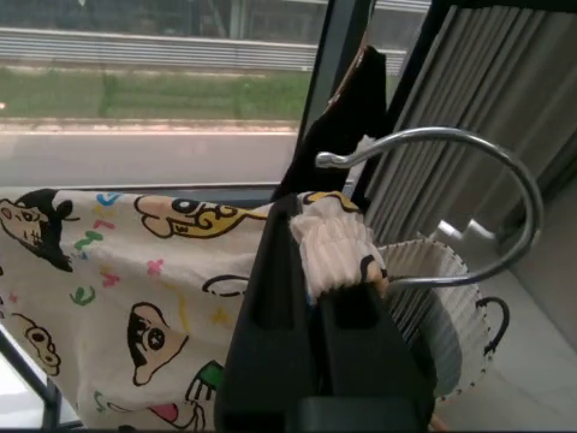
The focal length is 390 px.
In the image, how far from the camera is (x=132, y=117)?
1430mm

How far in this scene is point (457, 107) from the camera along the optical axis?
4.443 feet

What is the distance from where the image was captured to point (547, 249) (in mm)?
1756

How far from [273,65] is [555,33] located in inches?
35.74

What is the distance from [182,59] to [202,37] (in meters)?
0.103

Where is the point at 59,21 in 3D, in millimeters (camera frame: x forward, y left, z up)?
(1138, 689, 589)

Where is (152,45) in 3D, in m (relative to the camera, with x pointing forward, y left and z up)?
(1.256, 0.445, 0.559)

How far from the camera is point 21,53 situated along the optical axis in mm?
1180

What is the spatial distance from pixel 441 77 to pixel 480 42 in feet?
0.451

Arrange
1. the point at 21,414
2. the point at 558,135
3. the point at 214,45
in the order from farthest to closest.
the point at 558,135
the point at 214,45
the point at 21,414

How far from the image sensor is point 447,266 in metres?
1.199

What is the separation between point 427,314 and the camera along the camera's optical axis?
1.293 m

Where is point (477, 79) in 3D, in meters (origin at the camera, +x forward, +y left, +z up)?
(1.290, -0.603, 0.436)

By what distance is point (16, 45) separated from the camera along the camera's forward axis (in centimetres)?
116.0

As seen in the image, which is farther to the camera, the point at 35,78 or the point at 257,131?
the point at 257,131

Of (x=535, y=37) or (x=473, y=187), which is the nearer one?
(x=535, y=37)

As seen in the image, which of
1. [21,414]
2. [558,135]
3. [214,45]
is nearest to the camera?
[21,414]

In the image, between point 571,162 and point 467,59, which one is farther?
point 571,162

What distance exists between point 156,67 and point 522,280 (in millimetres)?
1763

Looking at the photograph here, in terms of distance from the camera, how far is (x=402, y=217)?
170.7 centimetres

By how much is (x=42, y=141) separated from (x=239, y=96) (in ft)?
2.491

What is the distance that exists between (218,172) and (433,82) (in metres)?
0.918

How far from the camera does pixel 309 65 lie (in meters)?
1.440
